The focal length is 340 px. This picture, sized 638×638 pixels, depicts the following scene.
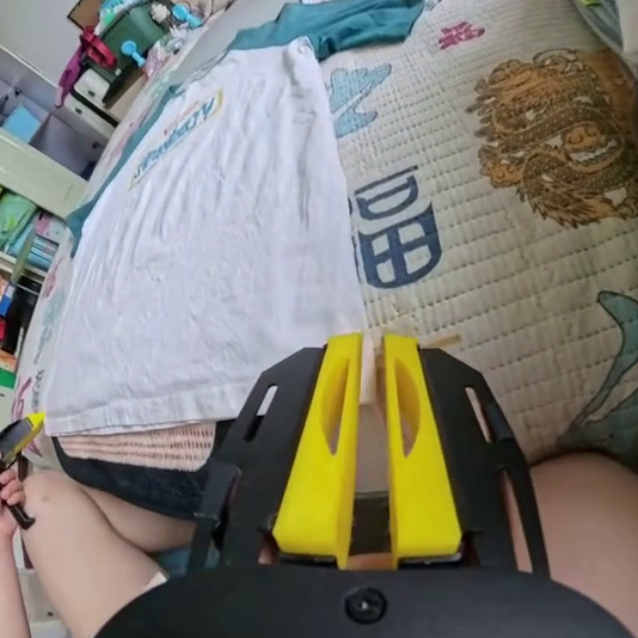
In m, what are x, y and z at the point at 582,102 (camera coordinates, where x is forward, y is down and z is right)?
(0.240, -0.235, 0.261)

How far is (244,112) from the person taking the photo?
1.799 ft

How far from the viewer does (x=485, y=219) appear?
0.268m

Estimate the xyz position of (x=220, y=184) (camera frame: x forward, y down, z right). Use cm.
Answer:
(48.6, -20.3, -15.2)

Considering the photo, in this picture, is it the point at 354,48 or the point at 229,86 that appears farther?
the point at 229,86

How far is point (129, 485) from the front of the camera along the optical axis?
457 mm

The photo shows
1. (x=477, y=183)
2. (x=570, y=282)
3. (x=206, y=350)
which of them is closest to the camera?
(x=570, y=282)

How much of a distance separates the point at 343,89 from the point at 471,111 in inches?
8.90

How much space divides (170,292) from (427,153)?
378 mm

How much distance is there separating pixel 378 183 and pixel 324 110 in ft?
0.578

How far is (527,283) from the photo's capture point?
232 millimetres

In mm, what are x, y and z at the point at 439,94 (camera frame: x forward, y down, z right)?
(348, -279, 137)

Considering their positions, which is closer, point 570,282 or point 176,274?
point 570,282

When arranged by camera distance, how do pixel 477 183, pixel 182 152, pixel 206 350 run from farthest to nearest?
pixel 182 152 > pixel 206 350 > pixel 477 183

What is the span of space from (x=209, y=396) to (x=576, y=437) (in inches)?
14.40

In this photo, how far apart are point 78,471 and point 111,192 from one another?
746 millimetres

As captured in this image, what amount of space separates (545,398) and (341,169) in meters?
0.323

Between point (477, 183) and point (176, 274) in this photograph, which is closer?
point (477, 183)

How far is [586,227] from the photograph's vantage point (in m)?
0.213

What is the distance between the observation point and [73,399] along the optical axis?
0.592 meters

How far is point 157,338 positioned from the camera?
0.448m

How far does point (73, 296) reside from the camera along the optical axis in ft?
2.588

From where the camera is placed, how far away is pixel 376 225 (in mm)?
324
